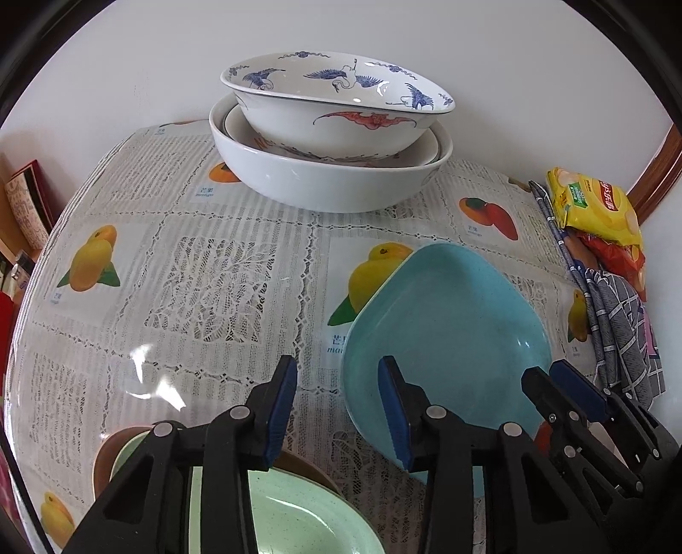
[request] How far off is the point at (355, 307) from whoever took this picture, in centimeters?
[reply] Roughly 16.4 centimeters from the viewpoint.
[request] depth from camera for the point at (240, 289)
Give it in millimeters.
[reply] Around 159 millimeters.
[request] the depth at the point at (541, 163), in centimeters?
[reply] I'd say 30.9 centimeters.
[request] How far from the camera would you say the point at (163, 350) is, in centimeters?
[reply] 12.9 centimeters.
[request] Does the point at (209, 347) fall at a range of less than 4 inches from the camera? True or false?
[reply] False
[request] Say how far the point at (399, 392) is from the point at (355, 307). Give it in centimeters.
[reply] 8.1 centimeters
